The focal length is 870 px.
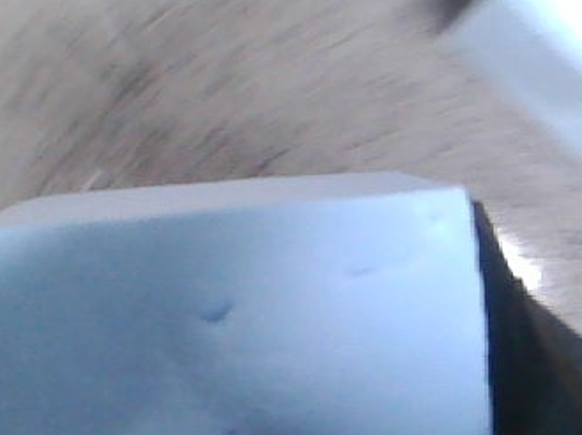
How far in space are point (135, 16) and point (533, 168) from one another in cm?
11.6

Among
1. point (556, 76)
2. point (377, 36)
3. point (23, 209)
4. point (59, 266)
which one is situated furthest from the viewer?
point (377, 36)

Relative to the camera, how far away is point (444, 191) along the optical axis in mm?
94

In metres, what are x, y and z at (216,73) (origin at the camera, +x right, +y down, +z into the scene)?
(-0.020, -0.040, 0.237)

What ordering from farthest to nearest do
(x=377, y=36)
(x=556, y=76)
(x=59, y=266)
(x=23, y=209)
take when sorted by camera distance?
(x=377, y=36) > (x=556, y=76) > (x=23, y=209) > (x=59, y=266)

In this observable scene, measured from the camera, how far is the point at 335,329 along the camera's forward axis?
0.092 m

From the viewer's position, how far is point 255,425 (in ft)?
0.299

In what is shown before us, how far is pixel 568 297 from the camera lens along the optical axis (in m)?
0.239

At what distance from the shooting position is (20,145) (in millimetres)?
237

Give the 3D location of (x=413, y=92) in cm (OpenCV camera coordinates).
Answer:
(3.3, -3.4, 23.6)

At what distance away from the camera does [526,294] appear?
0.336 ft

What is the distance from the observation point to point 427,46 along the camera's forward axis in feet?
0.774

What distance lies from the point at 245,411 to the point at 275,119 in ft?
0.502

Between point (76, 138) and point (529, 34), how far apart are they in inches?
4.85

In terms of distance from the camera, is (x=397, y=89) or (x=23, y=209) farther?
(x=397, y=89)

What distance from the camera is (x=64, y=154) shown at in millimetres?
237

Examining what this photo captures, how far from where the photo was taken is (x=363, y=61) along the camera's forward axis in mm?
236

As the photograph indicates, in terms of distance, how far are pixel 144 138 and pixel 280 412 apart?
0.513 ft

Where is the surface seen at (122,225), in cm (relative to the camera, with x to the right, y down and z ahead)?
(-1.7, 0.1, 9.0)

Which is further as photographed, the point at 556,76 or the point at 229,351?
the point at 556,76

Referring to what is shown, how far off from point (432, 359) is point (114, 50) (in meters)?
0.168

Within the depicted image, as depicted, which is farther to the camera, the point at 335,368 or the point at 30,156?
the point at 30,156

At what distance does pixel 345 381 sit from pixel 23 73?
175 millimetres
